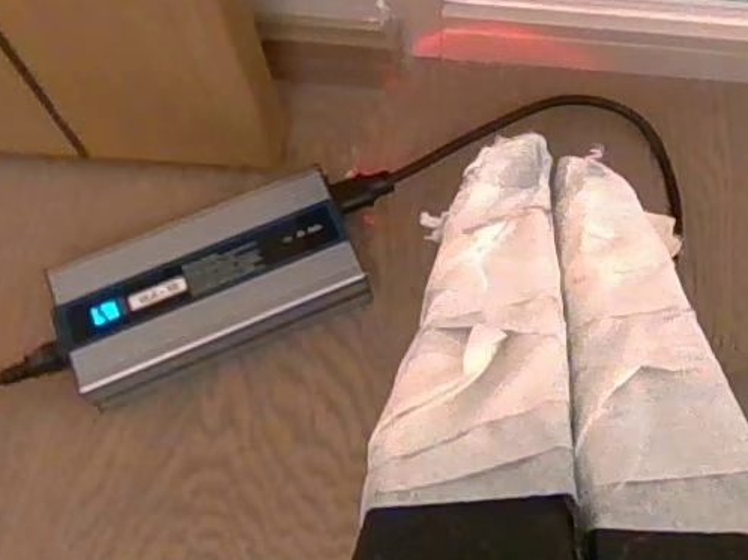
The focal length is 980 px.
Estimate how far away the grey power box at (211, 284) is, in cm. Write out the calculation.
True span: about 21.1 cm
Endpoints: (60, 345), (345, 231)
Span in the image = sqrt((345 - 60)^2 + (345 - 231)^2) = 307 px
Distance from the camera = focal length * true span / span in the image = 980 * 21.1 / 307 = 67.4 cm
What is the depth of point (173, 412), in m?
0.709
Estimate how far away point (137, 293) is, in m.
0.691
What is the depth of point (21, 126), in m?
0.731
